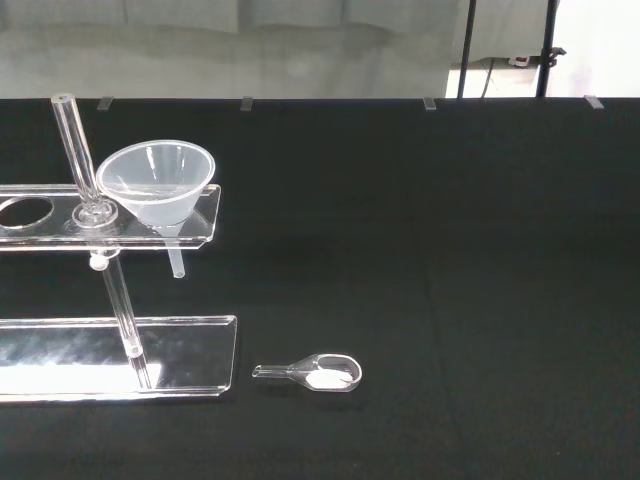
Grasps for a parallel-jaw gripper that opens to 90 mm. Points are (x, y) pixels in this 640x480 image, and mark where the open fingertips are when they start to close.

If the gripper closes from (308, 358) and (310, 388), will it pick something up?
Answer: Yes

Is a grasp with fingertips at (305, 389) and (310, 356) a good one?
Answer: Yes

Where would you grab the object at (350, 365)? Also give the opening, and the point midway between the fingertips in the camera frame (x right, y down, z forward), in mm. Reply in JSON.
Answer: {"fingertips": [[303, 350], [310, 399]], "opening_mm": 59, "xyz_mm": [-16, 131, 602]}

